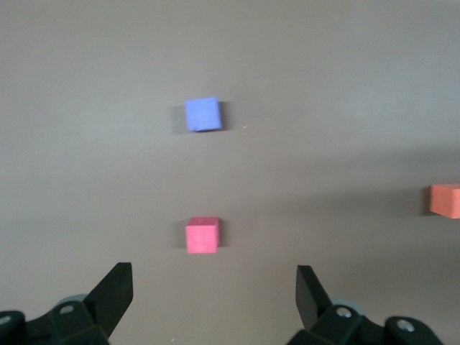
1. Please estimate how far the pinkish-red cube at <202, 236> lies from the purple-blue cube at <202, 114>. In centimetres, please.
24.2 centimetres
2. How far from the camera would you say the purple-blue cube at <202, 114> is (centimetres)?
53.2 centimetres
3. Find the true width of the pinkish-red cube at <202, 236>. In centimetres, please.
6.9 centimetres
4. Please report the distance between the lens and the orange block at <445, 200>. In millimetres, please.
560 millimetres
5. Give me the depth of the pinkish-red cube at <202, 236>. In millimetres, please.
568 millimetres
